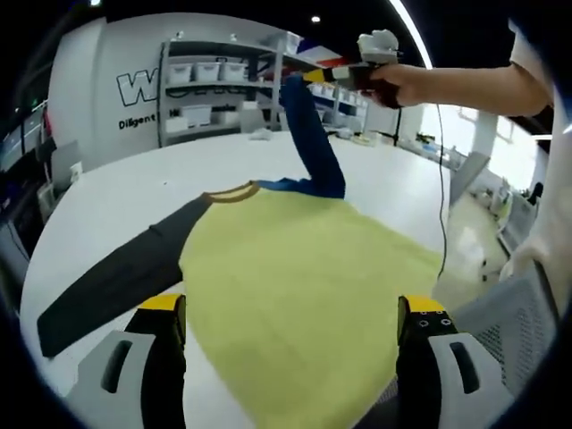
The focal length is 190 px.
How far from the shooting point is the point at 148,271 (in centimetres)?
20.0

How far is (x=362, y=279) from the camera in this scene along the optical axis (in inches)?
9.19

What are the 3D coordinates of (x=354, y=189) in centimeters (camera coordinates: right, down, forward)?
(17.7, -6.7, 49.5)

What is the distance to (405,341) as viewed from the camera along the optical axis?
0.062m

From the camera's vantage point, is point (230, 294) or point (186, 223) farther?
point (186, 223)

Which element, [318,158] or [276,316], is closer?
[276,316]

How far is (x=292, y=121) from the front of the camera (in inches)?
14.37

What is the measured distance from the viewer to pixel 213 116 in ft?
7.602

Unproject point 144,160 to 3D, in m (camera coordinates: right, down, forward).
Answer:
(-0.644, -0.236, 0.636)

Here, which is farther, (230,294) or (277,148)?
(277,148)

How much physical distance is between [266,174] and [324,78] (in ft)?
1.028

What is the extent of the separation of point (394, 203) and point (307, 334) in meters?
0.413

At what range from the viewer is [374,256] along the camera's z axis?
274mm

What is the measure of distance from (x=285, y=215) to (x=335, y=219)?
0.096m

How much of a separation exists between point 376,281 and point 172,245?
0.306 metres

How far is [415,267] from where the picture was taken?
25.2 cm

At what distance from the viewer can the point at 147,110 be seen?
5.457ft

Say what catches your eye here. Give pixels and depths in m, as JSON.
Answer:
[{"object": "blue sleeve", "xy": [315, 143], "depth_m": 0.377}, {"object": "white table", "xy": [135, 184], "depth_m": 0.425}, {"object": "shirt", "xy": [303, 277], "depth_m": 0.232}]
